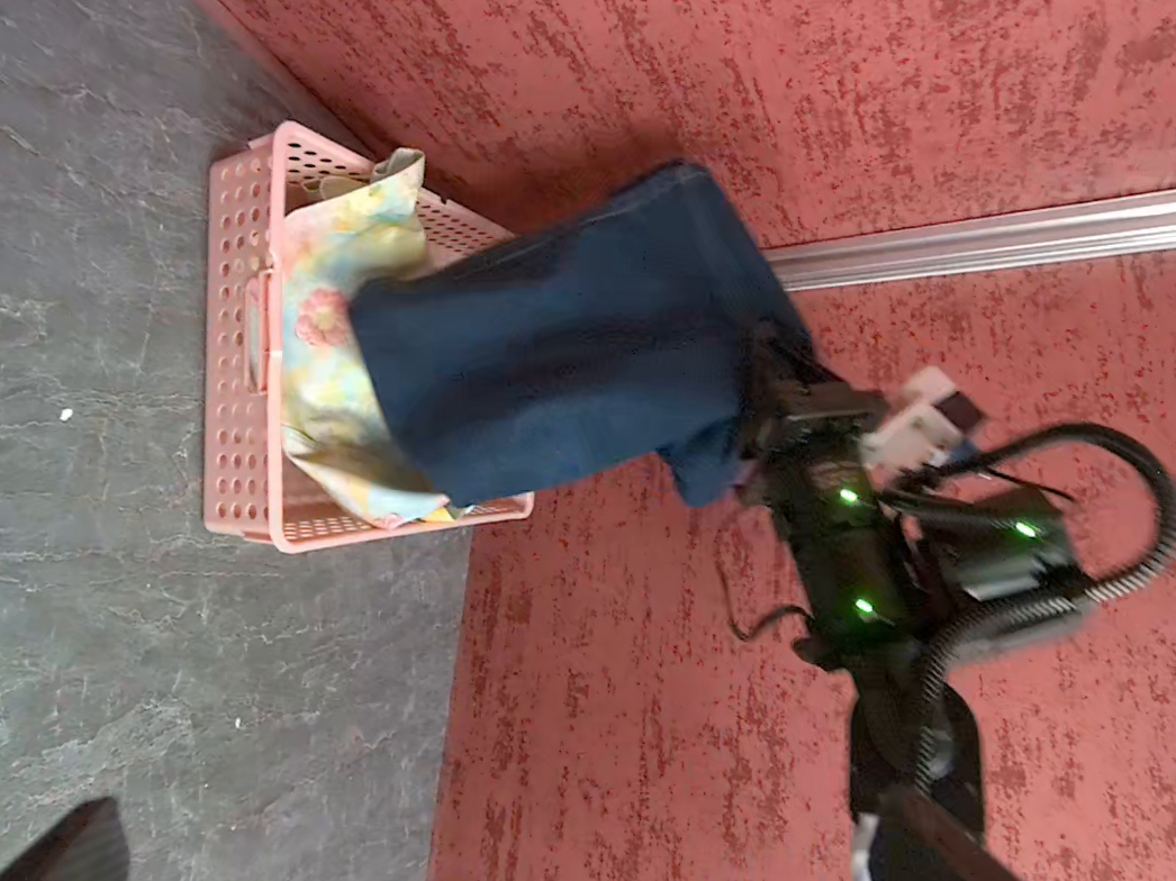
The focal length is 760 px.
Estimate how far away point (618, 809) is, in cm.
71.3
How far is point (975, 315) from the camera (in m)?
0.697
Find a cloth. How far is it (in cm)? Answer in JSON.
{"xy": [561, 355], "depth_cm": 43.8}
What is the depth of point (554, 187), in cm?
72.2
